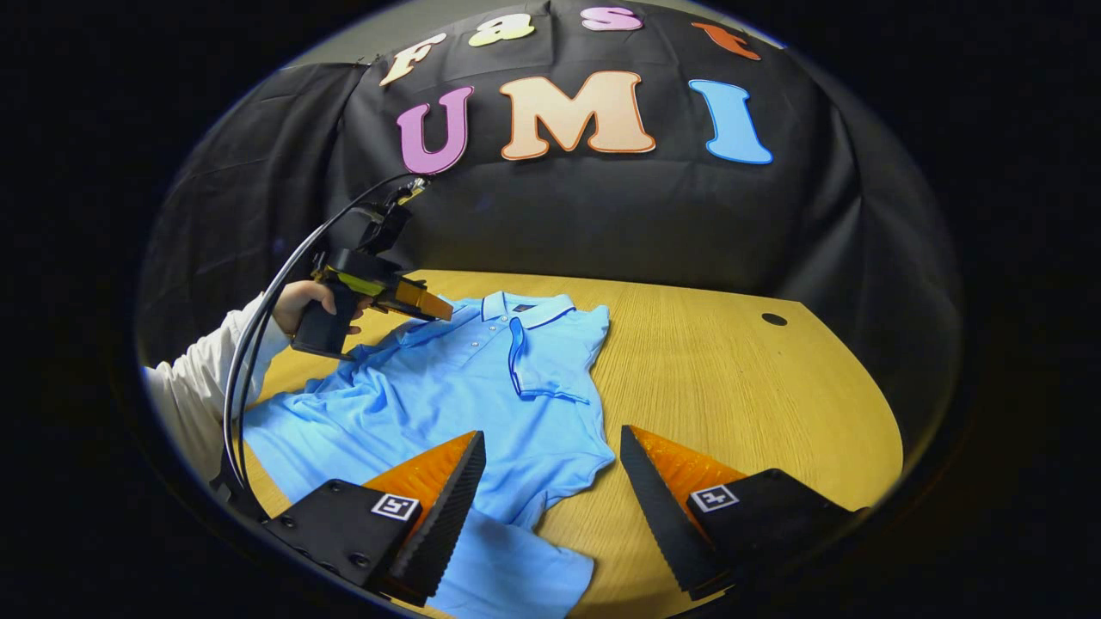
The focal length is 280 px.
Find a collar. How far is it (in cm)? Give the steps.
Pixel: (552, 306)
Endpoints: (482, 308), (566, 312)
Span in pixels = √((566 − 482)² + (312 − 308)²) = 84 px
True span ≈ 14.7 cm
Distance = focal length × true span ÷ span in pixels = 280 × 14.7 ÷ 84 = 49.0 cm
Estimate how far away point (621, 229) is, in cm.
59.2
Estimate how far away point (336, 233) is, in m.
0.730
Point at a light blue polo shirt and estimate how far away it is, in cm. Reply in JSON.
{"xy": [483, 370], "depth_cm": 31.9}
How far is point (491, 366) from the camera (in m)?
0.326
